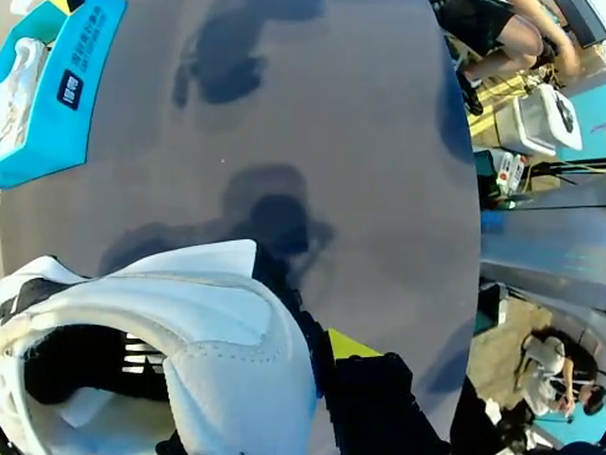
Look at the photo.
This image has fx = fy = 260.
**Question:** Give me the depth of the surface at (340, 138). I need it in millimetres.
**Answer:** 345mm

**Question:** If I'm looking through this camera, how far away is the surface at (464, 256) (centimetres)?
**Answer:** 36.9cm

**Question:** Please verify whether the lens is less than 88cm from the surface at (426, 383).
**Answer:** yep

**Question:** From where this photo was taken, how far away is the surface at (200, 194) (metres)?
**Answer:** 0.327m

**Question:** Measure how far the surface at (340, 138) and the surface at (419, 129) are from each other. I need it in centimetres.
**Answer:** 13.3cm

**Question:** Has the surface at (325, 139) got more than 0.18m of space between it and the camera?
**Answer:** yep

